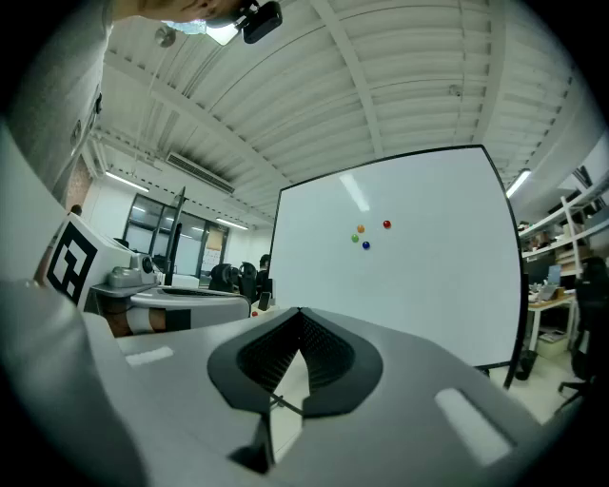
How far from the magnets at pixel x=365, y=244 is the spot at pixel x=274, y=186?
(A) 2.53 m
(B) 1.55 m
(C) 0.58 m
(D) 0.95 m
A

Let me check the distance from the spot at pixel x=325, y=108 to the spot at pixel x=368, y=133.
(A) 0.35 m
(B) 0.20 m
(C) 0.61 m
C

What's the z-distance of the magnets at pixel x=365, y=244 from the camera?
(A) 0.27 m
(B) 0.58 m
(C) 1.25 m
B

For this image, determine the depth of the spot at pixel x=230, y=206.
(A) 1.52 m
(B) 3.26 m
B

Depth reading at the spot at pixel x=261, y=208?
(A) 1.97 m
(B) 1.06 m
(C) 3.67 m
C

Could you estimate how far the spot at pixel x=332, y=167 is from the camera?
(A) 2.18 m
(B) 3.33 m
(C) 5.08 m
A

The spot at pixel x=261, y=208 to the spot at pixel x=230, y=206, how far?
(A) 0.78 m
(B) 0.53 m
A

